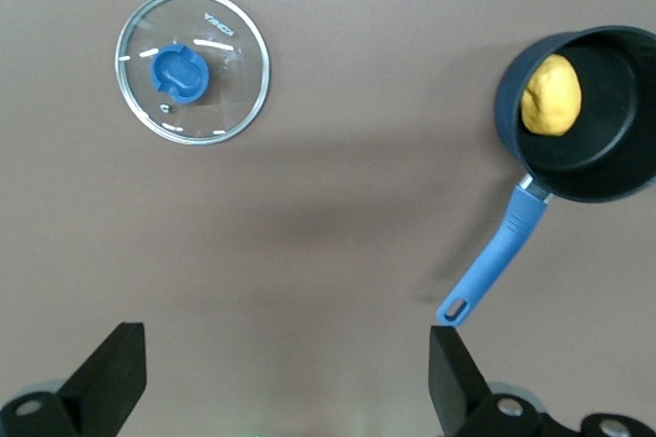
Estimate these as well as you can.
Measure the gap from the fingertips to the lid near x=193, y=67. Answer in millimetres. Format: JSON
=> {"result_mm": 377}
